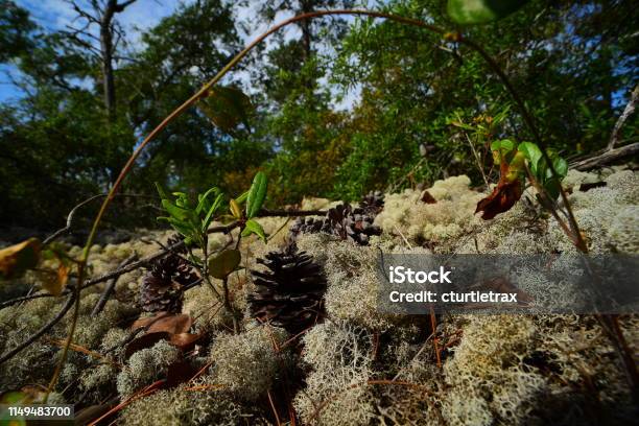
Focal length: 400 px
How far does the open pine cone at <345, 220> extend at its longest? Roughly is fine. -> ~12 cm
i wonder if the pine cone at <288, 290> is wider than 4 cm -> yes
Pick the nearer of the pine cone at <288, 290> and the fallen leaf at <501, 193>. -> the fallen leaf
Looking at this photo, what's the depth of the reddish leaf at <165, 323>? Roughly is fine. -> ~36 cm
